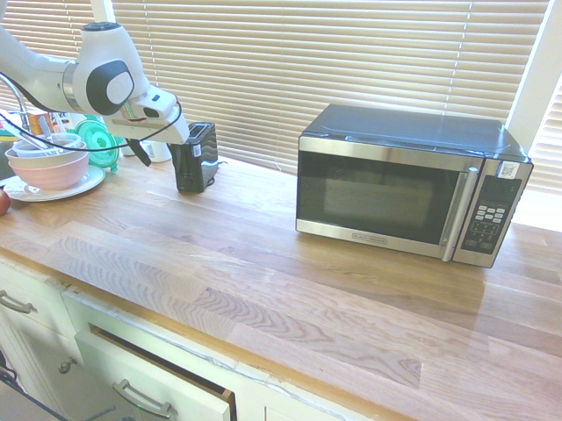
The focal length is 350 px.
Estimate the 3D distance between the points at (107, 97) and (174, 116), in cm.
15.5
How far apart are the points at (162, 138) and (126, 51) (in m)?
0.194
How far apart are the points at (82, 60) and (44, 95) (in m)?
0.097
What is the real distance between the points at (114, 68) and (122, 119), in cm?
18.9
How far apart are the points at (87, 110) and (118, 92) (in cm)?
6.1
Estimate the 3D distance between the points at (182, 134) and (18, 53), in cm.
30.2
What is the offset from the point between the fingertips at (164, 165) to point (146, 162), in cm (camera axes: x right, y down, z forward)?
-4.5, -0.6, -0.6
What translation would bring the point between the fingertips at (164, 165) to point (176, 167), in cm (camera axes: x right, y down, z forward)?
3.7, 0.8, -2.7
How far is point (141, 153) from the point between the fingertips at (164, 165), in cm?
6.0
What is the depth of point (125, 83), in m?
0.635
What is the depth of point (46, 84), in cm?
60.2
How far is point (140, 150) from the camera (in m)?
0.853
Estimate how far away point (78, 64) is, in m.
0.591
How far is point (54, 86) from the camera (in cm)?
59.8
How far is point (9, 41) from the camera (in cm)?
54.8
